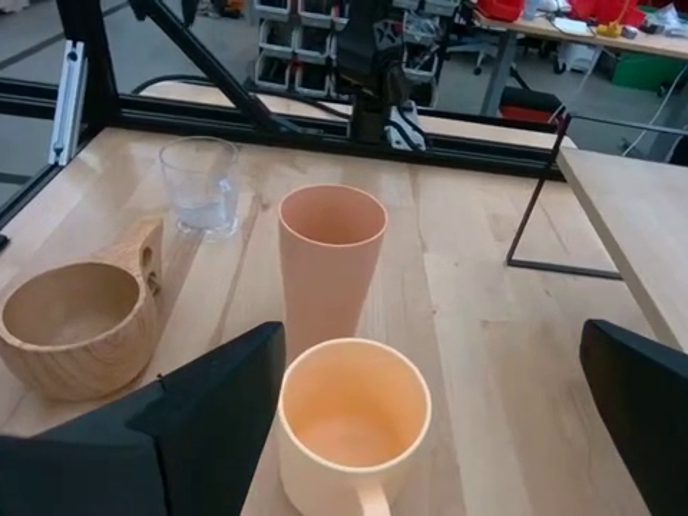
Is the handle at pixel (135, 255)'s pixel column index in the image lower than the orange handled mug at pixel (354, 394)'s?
yes
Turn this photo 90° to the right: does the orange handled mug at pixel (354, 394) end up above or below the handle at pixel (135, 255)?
below
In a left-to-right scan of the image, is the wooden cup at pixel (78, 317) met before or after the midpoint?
before
